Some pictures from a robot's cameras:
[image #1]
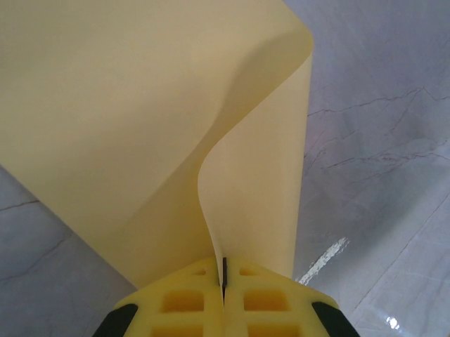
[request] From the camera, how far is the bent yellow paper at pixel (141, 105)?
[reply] 8.0 centimeters
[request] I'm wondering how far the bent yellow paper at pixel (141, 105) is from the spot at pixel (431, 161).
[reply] 16.4 centimeters
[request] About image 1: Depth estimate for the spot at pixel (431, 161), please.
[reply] 15.7 centimeters
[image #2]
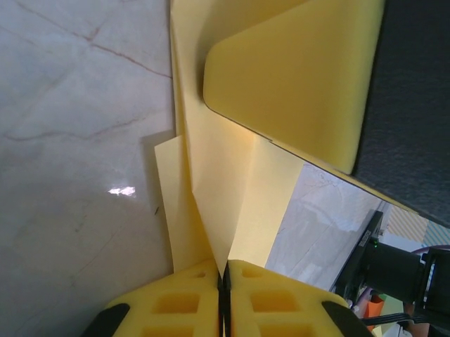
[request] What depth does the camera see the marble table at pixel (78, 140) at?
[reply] 5.2 centimeters
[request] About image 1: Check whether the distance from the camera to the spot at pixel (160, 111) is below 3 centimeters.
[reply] nope
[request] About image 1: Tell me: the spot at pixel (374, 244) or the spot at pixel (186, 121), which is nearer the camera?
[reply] the spot at pixel (186, 121)
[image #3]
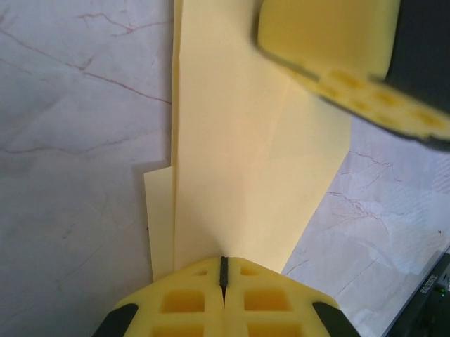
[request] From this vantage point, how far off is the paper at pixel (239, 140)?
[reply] 8.9 centimeters
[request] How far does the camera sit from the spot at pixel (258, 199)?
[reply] 10.1 centimeters
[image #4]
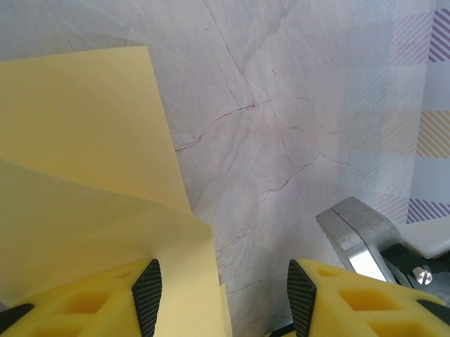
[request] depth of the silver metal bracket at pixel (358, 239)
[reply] 11.3 centimeters
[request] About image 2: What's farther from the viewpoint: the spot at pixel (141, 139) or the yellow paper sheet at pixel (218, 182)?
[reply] the yellow paper sheet at pixel (218, 182)
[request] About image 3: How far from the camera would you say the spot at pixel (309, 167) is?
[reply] 11.9 centimeters
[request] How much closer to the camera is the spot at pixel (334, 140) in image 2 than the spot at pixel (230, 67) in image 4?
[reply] 6.2 centimeters
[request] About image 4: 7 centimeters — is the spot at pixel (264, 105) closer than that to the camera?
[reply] nope
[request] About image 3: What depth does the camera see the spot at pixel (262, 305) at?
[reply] 7.0 centimeters
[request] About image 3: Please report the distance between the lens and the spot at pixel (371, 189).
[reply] 16.8 centimeters
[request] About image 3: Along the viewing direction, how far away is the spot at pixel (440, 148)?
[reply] 9.4 centimeters
